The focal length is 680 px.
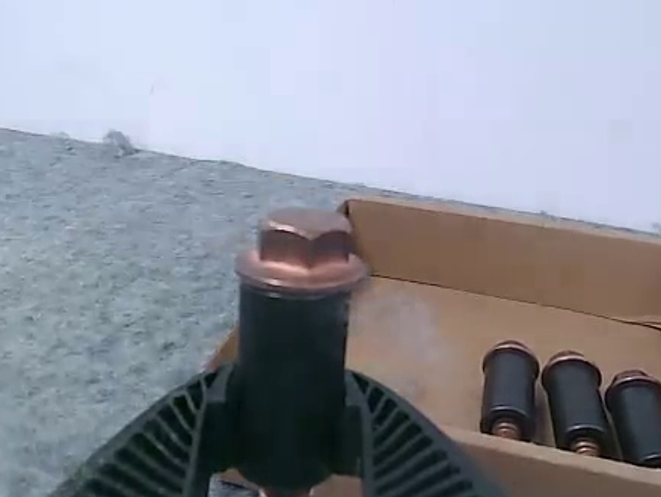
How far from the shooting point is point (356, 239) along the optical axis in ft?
1.157

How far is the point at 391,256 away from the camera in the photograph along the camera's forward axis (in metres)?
0.351

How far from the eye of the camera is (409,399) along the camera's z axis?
27.1 centimetres

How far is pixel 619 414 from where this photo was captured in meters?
0.235

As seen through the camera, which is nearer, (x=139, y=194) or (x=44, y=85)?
(x=139, y=194)

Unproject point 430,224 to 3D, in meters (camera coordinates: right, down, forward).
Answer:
(0.050, -0.012, 0.337)

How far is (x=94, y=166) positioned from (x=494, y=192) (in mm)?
283

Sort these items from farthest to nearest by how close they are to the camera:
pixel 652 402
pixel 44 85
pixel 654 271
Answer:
1. pixel 44 85
2. pixel 654 271
3. pixel 652 402

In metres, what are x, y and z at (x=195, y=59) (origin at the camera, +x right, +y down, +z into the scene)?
(-0.096, -0.135, 0.485)

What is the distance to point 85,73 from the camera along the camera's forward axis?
522 millimetres

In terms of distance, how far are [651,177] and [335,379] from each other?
361mm

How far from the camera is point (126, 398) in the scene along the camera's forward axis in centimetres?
26.7

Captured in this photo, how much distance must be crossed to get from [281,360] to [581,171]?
36.2 centimetres

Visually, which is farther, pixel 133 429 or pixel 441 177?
pixel 441 177

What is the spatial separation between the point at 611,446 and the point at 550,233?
4.67 inches

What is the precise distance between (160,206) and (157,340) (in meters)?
0.149

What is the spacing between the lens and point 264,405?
4.43 inches

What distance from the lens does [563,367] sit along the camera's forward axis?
253 millimetres

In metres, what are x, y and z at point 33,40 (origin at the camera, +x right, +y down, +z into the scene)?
(-0.229, -0.161, 0.528)

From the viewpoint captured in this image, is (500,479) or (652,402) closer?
(500,479)

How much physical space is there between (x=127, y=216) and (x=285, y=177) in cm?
11.6

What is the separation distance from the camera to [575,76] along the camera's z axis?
1.330 ft

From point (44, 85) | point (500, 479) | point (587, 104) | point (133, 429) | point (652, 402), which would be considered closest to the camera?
point (133, 429)
